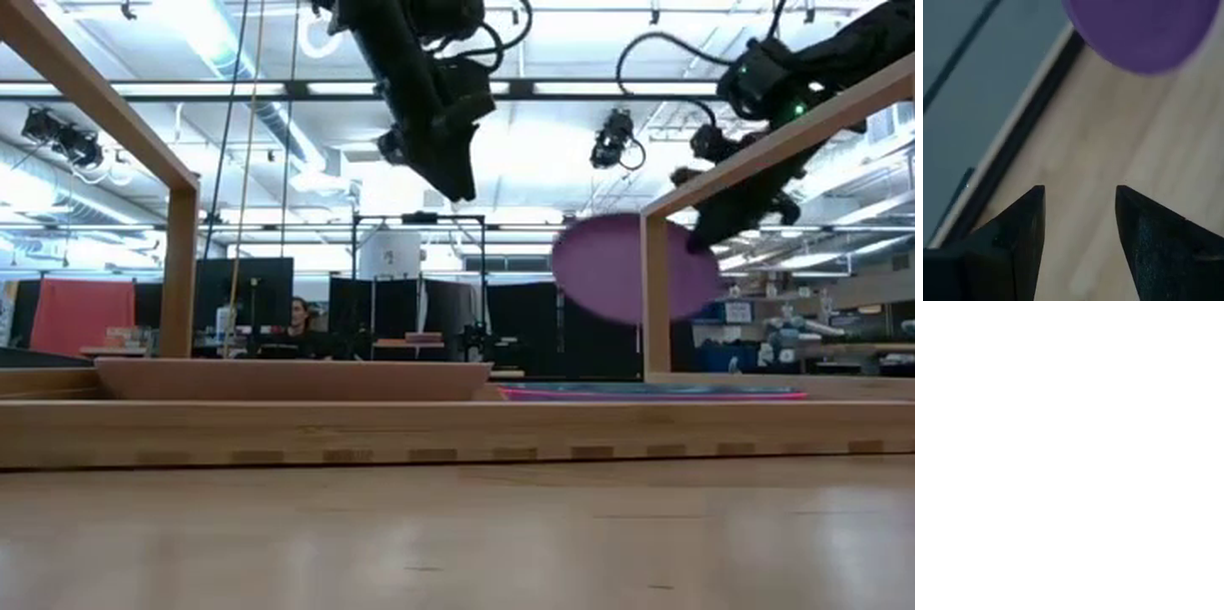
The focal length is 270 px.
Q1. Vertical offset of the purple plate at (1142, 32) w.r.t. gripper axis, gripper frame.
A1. Aligning the fingers with the purple plate at (1142, 32), as seen in the wrist camera, takes a vertical move of 75 millimetres up.

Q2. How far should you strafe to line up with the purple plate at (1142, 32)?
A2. I need to move sideways to line up with the purple plate at (1142, 32), and the move is 62 millimetres right.

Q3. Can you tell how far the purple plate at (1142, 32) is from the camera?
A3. Along the camera's viewing axis, the purple plate at (1142, 32) is 237 millimetres out.

